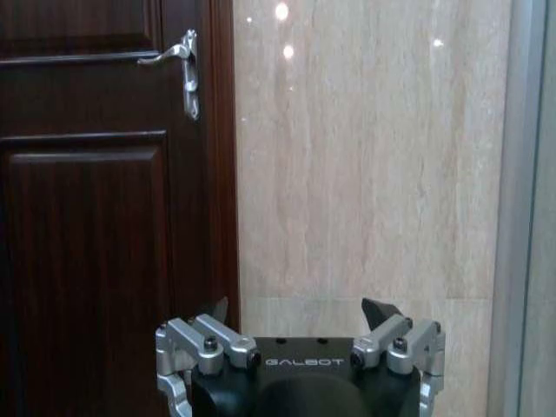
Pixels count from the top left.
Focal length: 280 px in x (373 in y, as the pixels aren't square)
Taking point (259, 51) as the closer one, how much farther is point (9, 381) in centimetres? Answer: 20.1 centimeters
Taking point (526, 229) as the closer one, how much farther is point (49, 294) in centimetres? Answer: 20.1 centimeters
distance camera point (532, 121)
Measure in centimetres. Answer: 49.5 centimeters
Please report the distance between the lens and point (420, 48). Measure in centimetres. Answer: 52.6 centimeters
